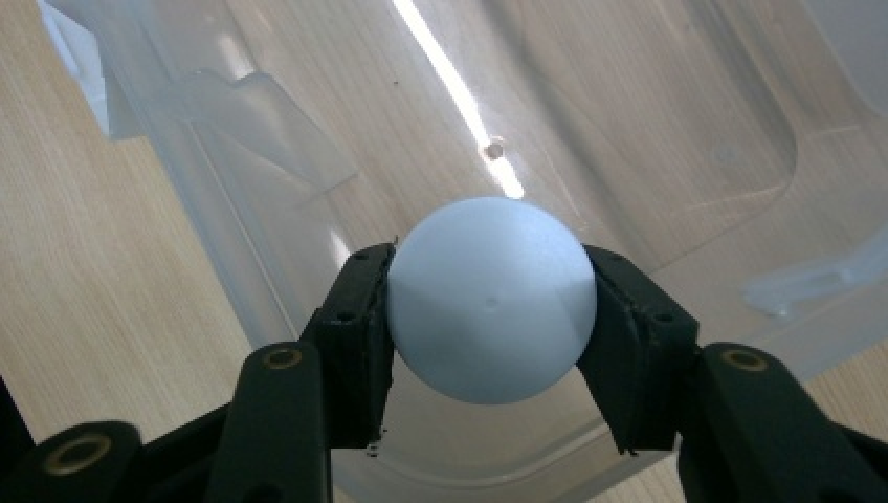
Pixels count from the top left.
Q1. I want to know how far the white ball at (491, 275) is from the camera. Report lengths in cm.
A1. approximately 8.4 centimeters

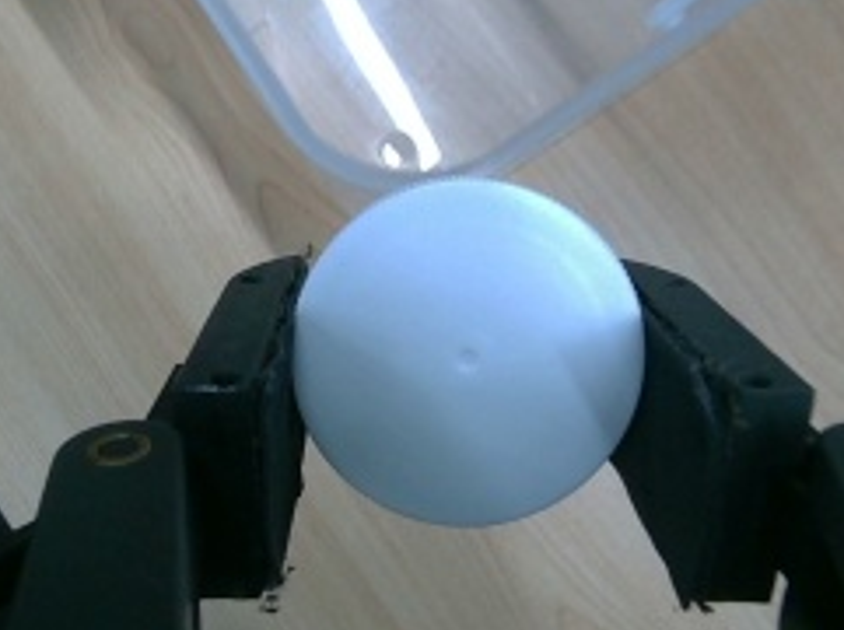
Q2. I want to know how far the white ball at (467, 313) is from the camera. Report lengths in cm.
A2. approximately 8.4 centimeters

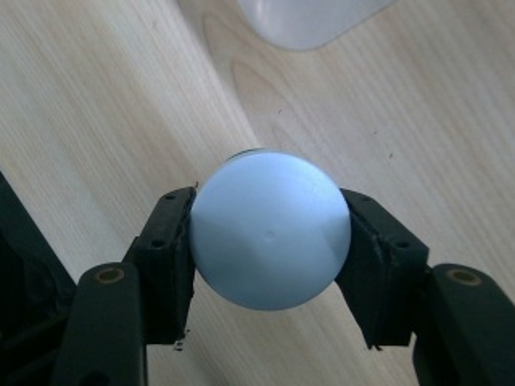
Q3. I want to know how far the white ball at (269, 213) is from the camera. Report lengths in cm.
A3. approximately 8.4 centimeters

